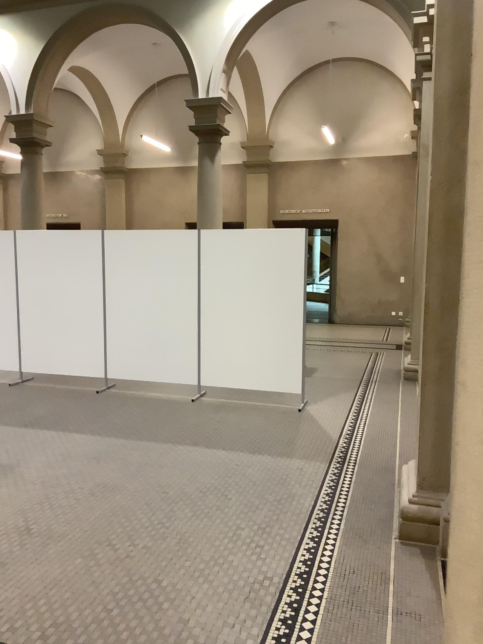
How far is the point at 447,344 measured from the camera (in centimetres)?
313

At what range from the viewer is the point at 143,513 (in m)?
3.31

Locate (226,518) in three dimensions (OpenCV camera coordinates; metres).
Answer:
(-0.09, 1.24, 3.27)

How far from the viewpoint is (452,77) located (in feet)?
9.80

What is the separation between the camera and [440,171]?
3080mm

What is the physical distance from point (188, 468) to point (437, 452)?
1.84 metres

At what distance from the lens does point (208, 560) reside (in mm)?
2811

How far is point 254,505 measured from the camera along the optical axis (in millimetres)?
3438

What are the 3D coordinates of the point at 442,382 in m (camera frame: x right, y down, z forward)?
(1.17, 0.39, 3.12)

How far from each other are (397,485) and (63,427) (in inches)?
114

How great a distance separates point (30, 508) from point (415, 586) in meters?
2.29

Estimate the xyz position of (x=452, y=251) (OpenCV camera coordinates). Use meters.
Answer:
(1.22, -0.37, 3.10)

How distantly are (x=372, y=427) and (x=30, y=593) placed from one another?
10.6ft

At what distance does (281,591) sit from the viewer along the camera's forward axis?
2570mm

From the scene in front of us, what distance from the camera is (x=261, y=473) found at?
3.95m

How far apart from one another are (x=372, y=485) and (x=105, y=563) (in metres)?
1.91

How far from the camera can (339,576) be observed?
2.68 meters
